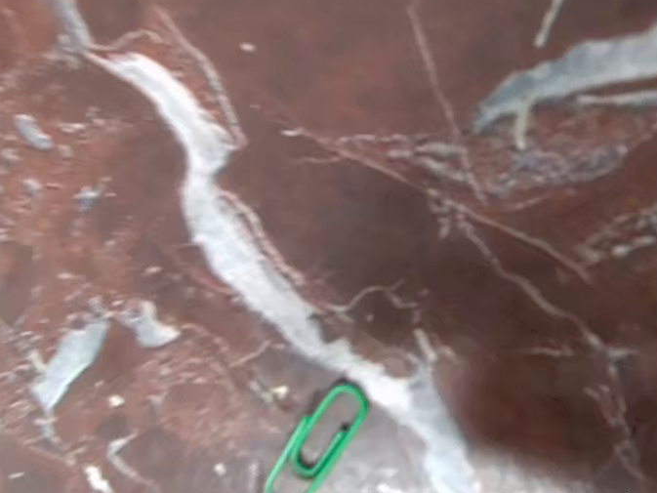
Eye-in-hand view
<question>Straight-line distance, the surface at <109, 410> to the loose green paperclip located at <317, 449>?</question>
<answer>0.052 metres</answer>
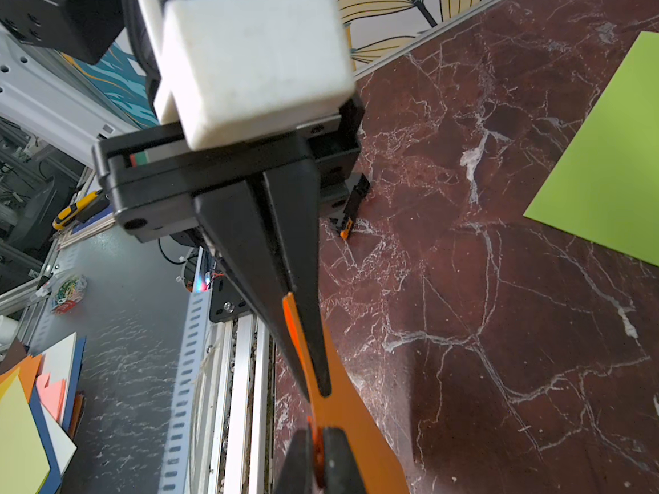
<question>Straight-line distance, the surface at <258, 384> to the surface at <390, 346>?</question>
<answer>0.149 metres</answer>
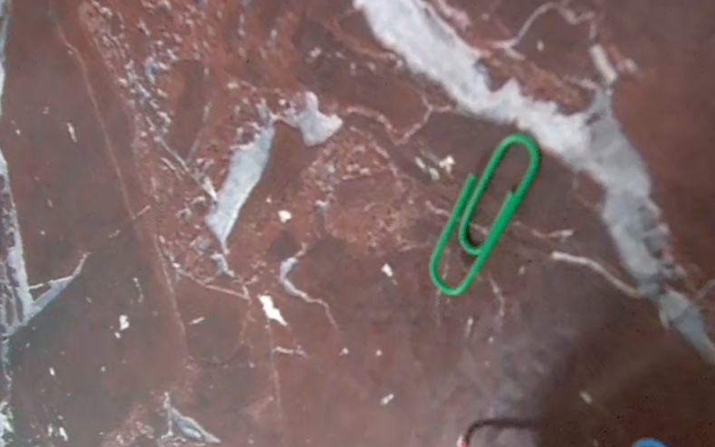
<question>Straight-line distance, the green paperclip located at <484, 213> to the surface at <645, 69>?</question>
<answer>0.033 metres</answer>
